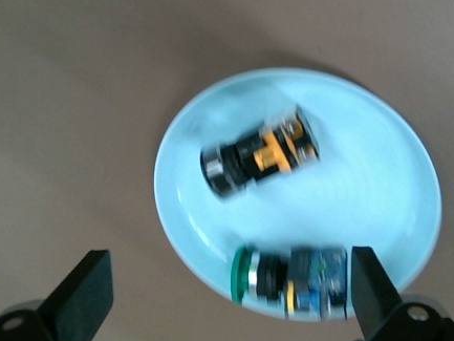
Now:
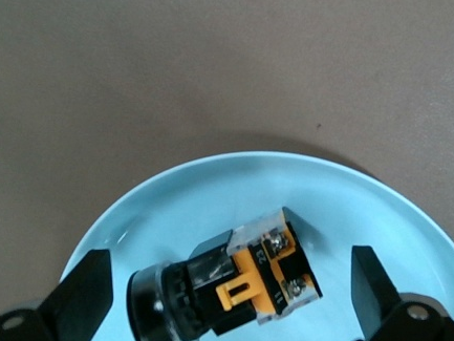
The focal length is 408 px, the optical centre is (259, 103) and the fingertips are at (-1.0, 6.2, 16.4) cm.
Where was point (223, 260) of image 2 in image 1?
[257, 140]
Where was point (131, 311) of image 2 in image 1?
[204, 169]
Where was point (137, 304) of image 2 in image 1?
[207, 165]
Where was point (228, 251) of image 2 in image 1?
[260, 135]
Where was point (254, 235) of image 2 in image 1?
[276, 125]
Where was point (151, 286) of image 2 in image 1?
[214, 156]
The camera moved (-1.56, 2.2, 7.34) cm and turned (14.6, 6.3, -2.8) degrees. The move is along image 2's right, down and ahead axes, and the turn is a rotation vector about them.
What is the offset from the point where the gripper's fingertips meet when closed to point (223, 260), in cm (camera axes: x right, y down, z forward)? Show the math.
Match in image 1: (257, 140)
Lens distortion: small, but the point shifts too little to triangulate reliably
Estimated depth ≈ 14.6 cm
Right of the camera = (x - centre x) * depth / focal length = (223 - 259) * 14.6 / 408 = -1.3 cm
Down from the camera = (y - centre y) * depth / focal length = (260 - 103) * 14.6 / 408 = 5.6 cm
Offset = (right, down, depth) - fingertips = (-1.3, 5.6, 14.6) - (-1.0, 6.2, 16.4) = (-0.3, -0.6, -1.8) cm
Between the fingers? yes
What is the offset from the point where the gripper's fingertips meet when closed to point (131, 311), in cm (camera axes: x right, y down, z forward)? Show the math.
Match in image 1: (204, 169)
Lens distortion: small, but the point shifts too little to triangulate reliably
Estimated depth ≈ 14.8 cm
Right of the camera = (x - centre x) * depth / focal length = (131 - 259) * 14.8 / 408 = -4.6 cm
Down from the camera = (y - centre y) * depth / focal length = (311 - 103) * 14.8 / 408 = 7.5 cm
Offset = (right, down, depth) - fingertips = (-4.6, 7.5, 14.8) - (-1.0, 6.2, 16.4) = (-3.6, 1.3, -1.6) cm
Between the fingers? maybe
